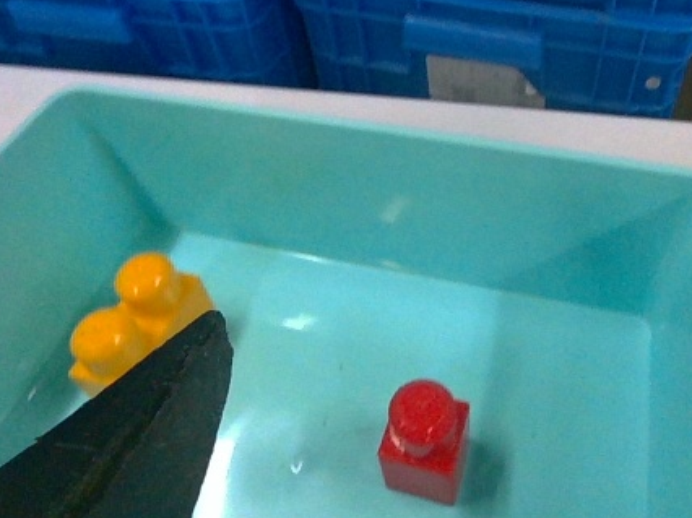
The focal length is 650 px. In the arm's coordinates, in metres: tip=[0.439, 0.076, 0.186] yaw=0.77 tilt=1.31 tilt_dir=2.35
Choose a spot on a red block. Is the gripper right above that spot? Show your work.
Red block: pixel (421, 453)
Where the gripper would land: below the image
Gap right in the image: about -0.023 m
Gap up in the image: about 0.049 m
Image right, in the arm's axes = (cos(yaw), sin(yaw)) = (cos(0.77), sin(0.77)) = (0.718, 0.696)
Image up, in the arm's axes = (-sin(yaw), cos(yaw)) = (-0.696, 0.718)
Move = gap right * image right + gap up * image up = -0.023 * (0.718, 0.696) + 0.049 * (-0.696, 0.718) = (-0.051, 0.019) m
Goal = tip + move = (0.439, 0.076) + (-0.051, 0.019) = (0.388, 0.095) m
Distance to move = sqrt((-0.051)^2 + 0.019^2) = 0.054 m
Lined up (within 0.02 m)? 0.054 >= 0.02, so no
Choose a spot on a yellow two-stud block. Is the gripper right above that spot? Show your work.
Yellow two-stud block: pixel (161, 297)
Where the gripper would land: below the image
Gap right in the image: about -0.143 m
Gap up in the image: about 0.117 m
Image right, in the arm's axes = (cos(yaw), sin(yaw)) = (cos(0.77), sin(0.77)) = (0.718, 0.696)
Image up, in the arm's axes = (-sin(yaw), cos(yaw)) = (-0.696, 0.718)
Move = gap right * image right + gap up * image up = -0.143 * (0.718, 0.696) + 0.117 * (-0.696, 0.718) = (-0.184, -0.016) m
Goal = tip + move = (0.439, 0.076) + (-0.184, -0.016) = (0.255, 0.060) m
Distance to move = sqrt((-0.184)^2 + (-0.016)^2) = 0.185 m
Lined up (within 0.02 m)? 0.185 >= 0.02, so no
